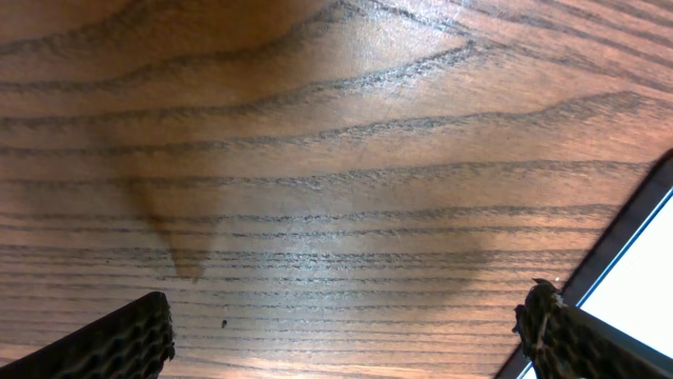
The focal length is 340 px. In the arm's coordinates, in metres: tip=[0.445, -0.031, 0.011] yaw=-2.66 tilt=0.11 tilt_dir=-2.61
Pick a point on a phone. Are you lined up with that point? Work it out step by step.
Phone: at (617, 285)
Spot straight below the gripper: (328, 270)
Offset right in the image ≈ 0.105 m
Offset up in the image ≈ -0.012 m
Image right, in the arm's axes = (cos(yaw), sin(yaw)) = (cos(-2.66), sin(-2.66)) = (-0.886, -0.463)
Image up, in the arm's axes = (-sin(yaw), cos(yaw)) = (0.463, -0.886)
Move = offset right × image right + offset up × image up = 0.105 × (-0.886, -0.463) + (-0.012) × (0.463, -0.886) = (-0.099, -0.038) m
Target = tip + move = (0.445, -0.031) + (-0.099, -0.038) = (0.346, -0.069) m
Length of the move = √((-0.099)² + (-0.038)²) = 0.106 m
Lined up (within 0.02 m)? 0.106 ≥ 0.02, so no
